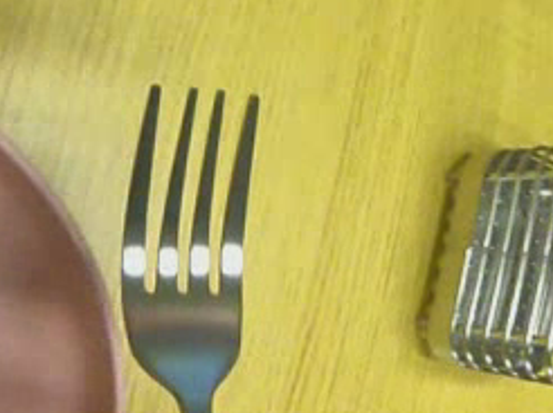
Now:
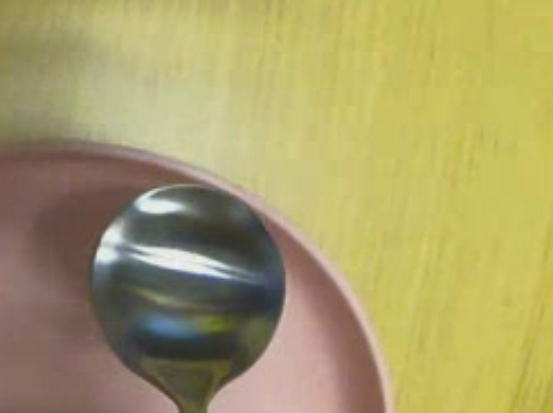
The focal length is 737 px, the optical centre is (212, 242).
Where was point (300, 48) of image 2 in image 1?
out of view
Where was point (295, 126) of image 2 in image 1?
[45, 73]
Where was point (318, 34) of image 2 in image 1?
out of view
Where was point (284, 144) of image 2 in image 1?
[31, 90]
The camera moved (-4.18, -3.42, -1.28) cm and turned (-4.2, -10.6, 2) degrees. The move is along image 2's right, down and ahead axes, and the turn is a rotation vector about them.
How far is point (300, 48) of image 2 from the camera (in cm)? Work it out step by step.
Same point in image 1: out of view, so can't triangulate
Depth by eye ≈ 24.2 cm
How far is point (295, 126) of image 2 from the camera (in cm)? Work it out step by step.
Same point in image 1: (45, 73)
Lens distortion: too large to triangulate
Depth by eye ≈ 24.3 cm
